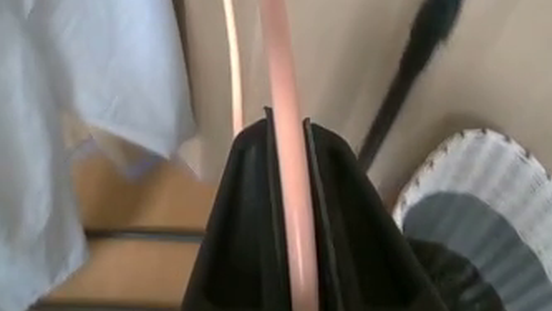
Question: In terms of depth, which comes first from the camera: the surface at (90,220) or the surface at (451,167)?
Answer: the surface at (451,167)

Question: How far back is the surface at (365,73) relative to the surface at (133,47), as seen by the camera?
Answer: 27.2 cm

Question: Is distance camera to the surface at (496,239) smaller than 200 cm? Yes or no?
Answer: yes

Question: what is distance between the surface at (450,272) and the surface at (365,73)
Answer: 40.3 cm

Question: Where along the depth axis is the surface at (450,272), counting from the camera?
Answer: 101.1 cm

Question: What's the camera depth reading for the surface at (161,308)?
Answer: 103.7 cm

